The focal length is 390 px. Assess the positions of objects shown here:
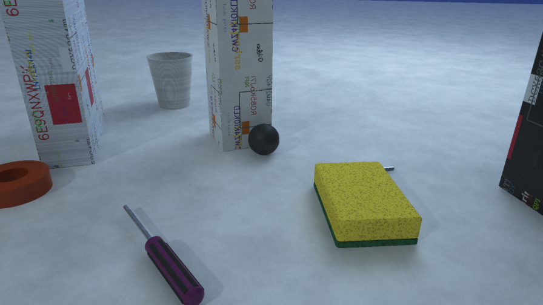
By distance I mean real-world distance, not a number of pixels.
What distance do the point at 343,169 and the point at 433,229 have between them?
0.101m

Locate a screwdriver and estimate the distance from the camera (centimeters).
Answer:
(171,267), 28.7 centimeters

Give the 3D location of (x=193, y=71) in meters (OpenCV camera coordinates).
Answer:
(-0.184, -0.191, 0.922)

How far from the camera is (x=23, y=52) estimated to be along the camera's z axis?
404 millimetres

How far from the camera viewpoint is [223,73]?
46.8 cm

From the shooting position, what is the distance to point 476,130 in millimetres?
589

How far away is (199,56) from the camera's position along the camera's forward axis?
1.081 m

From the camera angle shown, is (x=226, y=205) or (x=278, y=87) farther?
(x=278, y=87)

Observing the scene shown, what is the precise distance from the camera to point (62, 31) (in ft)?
1.335

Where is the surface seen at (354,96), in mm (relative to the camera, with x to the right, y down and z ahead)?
(158, -106, 745)

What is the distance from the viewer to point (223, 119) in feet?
1.612

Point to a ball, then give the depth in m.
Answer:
[263, 139], 0.477 m

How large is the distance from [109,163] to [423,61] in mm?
871

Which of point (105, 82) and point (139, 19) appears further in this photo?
point (139, 19)

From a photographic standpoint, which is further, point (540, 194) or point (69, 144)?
point (69, 144)

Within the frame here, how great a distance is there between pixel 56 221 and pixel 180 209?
113mm

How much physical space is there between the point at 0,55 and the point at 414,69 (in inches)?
42.96

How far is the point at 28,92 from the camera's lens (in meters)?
0.421

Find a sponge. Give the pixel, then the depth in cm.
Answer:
(365, 206), 34.3 cm

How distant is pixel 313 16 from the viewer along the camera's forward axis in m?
2.101

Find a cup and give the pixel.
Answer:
(171, 78)
